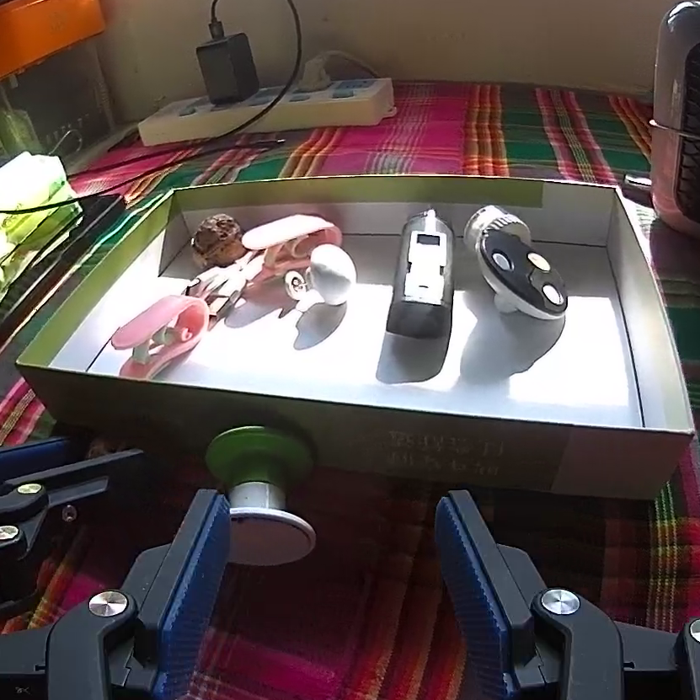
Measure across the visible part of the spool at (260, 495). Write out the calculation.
True size ≈ 4.1 cm
Edges: (258, 426), (262, 565)
Apparent size = sqrt((262 - 258)^2 + (565 - 426)^2) = 139 px
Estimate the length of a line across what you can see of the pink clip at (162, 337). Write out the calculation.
True size ≈ 2.4 cm
Edges: (144, 312), (177, 358)
Apparent size = sqrt((177 - 144)^2 + (358 - 312)^2) = 57 px
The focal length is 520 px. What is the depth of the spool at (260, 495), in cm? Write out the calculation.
Distance from the camera = focal length * true size / apparent size = 520 * 4.1 / 139 = 15.3 cm
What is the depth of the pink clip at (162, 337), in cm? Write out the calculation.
Distance from the camera = focal length * true size / apparent size = 520 * 2.4 / 57 = 21.9 cm
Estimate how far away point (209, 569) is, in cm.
9.7
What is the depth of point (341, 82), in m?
0.439
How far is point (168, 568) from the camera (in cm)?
8.7
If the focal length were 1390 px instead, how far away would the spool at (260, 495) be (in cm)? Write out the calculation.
Distance from the camera = focal length * true size / apparent size = 1390 * 4.1 / 139 = 41.0 cm
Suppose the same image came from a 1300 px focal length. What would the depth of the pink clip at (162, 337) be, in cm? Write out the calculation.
Distance from the camera = focal length * true size / apparent size = 1300 * 2.4 / 57 = 54.7 cm
